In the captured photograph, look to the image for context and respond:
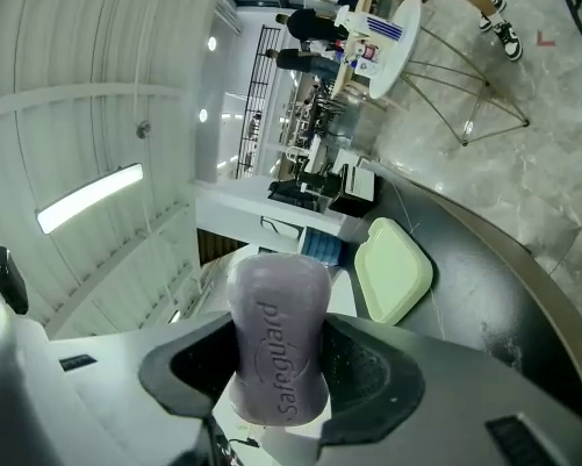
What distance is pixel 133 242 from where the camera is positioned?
185.1cm

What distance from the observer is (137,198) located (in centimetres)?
181.2

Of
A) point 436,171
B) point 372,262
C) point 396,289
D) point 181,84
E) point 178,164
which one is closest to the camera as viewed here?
point 396,289

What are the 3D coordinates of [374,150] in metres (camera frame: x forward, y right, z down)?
(2.104, 1.124, -1.087)

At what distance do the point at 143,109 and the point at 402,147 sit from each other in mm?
2843

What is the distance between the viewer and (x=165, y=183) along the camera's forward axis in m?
2.275

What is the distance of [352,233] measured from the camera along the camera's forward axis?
13.65 inches

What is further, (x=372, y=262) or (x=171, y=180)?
(x=171, y=180)

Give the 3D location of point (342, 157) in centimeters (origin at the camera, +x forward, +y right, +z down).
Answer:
(190.5, 59.8, -86.8)

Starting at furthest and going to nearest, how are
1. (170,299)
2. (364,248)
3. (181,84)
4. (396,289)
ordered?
1. (170,299)
2. (181,84)
3. (364,248)
4. (396,289)

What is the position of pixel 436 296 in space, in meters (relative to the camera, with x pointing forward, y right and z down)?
(0.121, 0.122, 0.054)

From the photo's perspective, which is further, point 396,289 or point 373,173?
point 373,173

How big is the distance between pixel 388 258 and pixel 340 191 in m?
0.135

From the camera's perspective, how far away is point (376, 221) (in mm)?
228

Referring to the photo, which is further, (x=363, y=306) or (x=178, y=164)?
(x=178, y=164)

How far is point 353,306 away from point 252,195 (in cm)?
272.3

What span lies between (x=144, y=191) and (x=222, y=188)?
1.199 m

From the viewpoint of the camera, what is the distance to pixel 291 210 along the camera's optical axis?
8.739 feet

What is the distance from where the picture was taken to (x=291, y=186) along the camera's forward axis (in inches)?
120.36

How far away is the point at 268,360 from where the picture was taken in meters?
0.075

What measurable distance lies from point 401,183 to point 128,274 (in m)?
3.091

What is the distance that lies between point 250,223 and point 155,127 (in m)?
2.268

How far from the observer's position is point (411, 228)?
0.178 m
